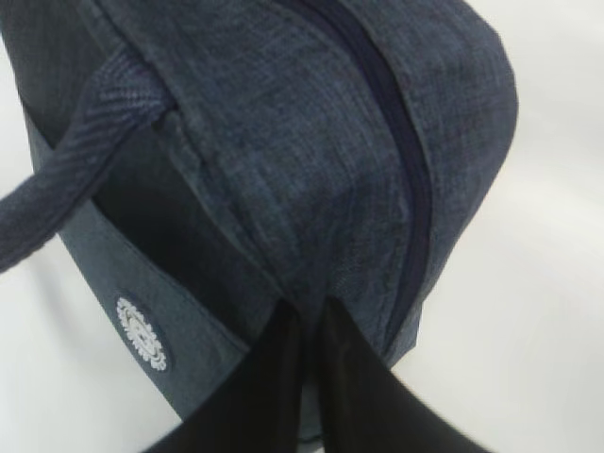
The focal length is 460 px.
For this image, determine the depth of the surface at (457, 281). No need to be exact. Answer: Around 12 inches
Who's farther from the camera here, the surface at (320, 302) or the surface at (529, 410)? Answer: The surface at (529, 410)
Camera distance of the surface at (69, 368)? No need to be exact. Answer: Around 10 inches
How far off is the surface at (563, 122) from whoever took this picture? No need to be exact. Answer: Around 15 inches
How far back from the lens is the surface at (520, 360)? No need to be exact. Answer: Around 11 inches
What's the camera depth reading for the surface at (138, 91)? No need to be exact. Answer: Around 4 inches
